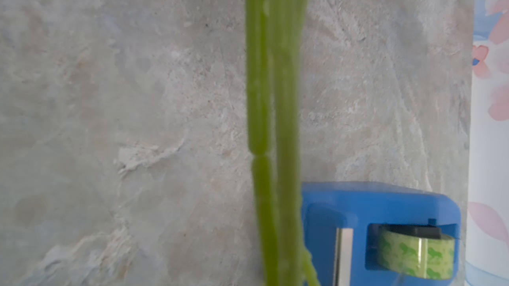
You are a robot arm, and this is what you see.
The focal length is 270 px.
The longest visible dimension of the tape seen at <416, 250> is 37 mm.
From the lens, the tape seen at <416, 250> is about 132 mm away.
